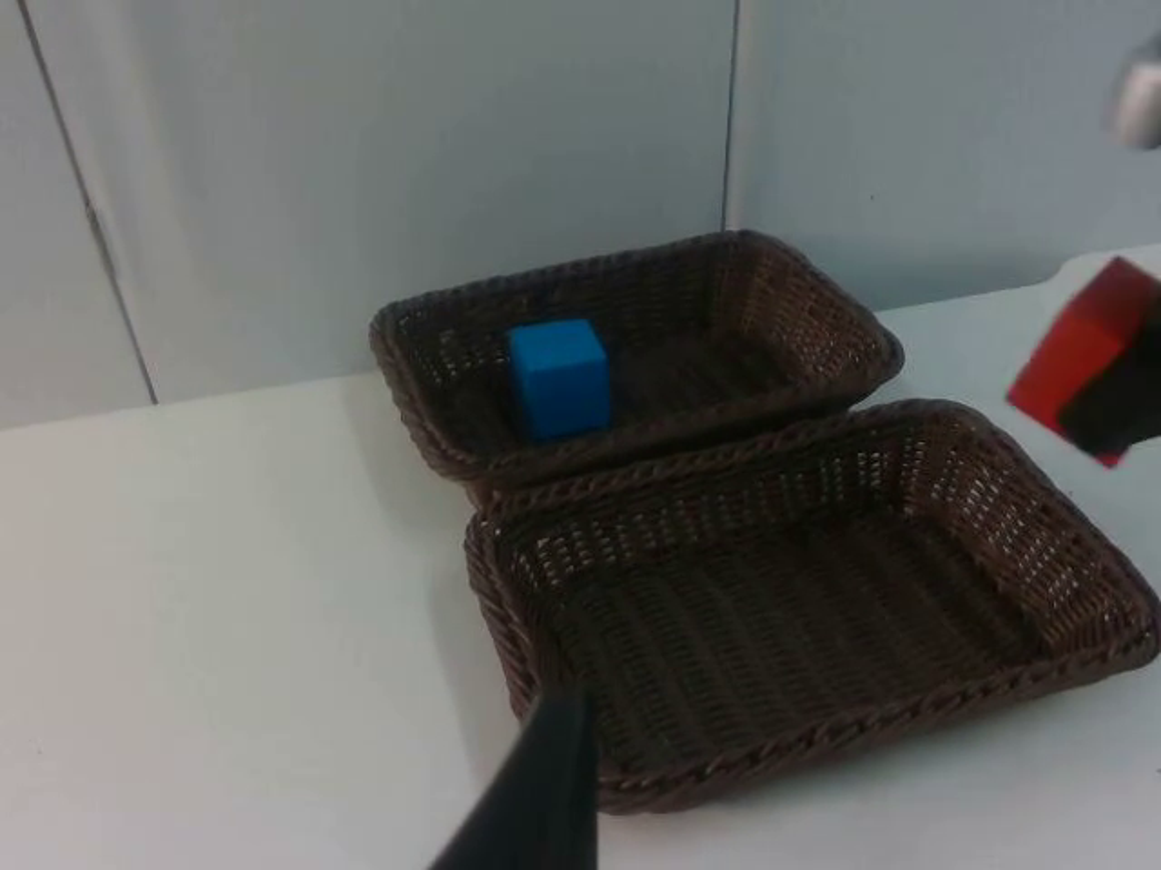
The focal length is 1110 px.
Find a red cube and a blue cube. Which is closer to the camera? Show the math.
Red cube: pixel (1078, 356), depth ≈ 40.7 cm
Blue cube: pixel (559, 379), depth ≈ 65.2 cm
Comparison: 40.7 < 65.2
Answer: red cube
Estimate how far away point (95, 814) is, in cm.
50.3
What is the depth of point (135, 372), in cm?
72.6
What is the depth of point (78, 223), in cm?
65.7
